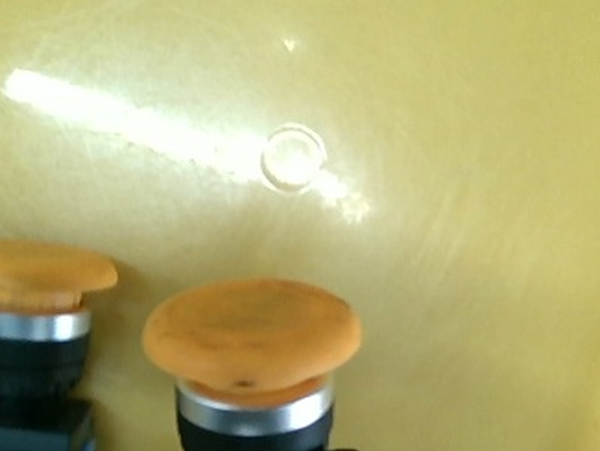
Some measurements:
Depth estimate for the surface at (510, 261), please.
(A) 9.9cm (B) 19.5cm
B
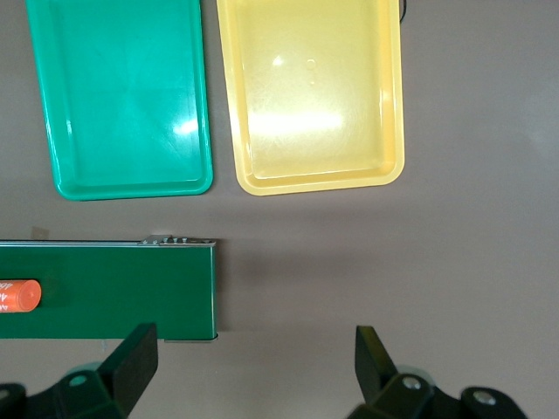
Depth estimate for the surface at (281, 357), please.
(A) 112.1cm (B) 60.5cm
B
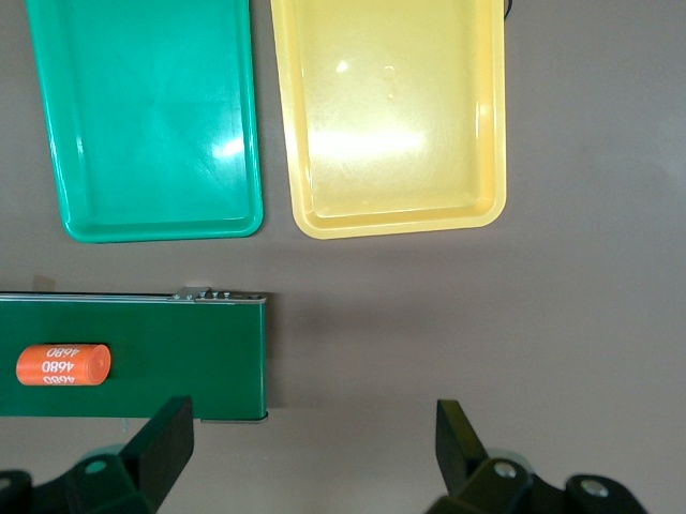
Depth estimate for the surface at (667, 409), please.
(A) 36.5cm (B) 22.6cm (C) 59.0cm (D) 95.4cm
C
